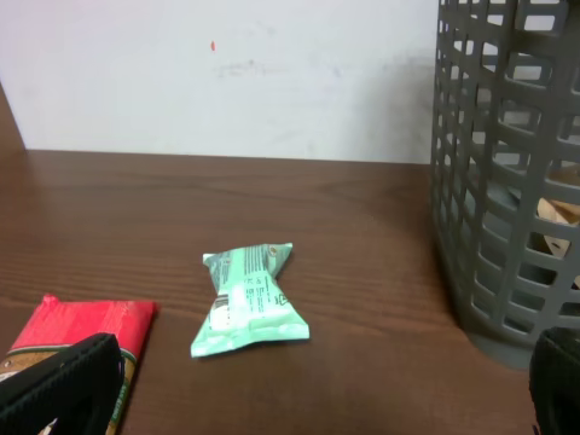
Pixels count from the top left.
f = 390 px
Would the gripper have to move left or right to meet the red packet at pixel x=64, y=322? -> Left
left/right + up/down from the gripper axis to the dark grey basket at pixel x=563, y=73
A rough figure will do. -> Right by 11 centimeters and up by 5 centimeters
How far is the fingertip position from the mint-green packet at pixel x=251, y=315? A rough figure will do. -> Roughly 21 centimeters
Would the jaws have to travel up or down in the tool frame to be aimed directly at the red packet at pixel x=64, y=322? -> Down
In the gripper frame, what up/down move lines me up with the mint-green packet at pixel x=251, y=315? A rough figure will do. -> Down by 13 centimeters
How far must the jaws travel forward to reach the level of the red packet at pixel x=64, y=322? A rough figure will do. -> Roughly 16 centimeters
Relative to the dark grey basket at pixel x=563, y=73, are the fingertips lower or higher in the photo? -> Lower
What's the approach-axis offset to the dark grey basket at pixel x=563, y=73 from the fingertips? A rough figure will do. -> Roughly 11 centimeters
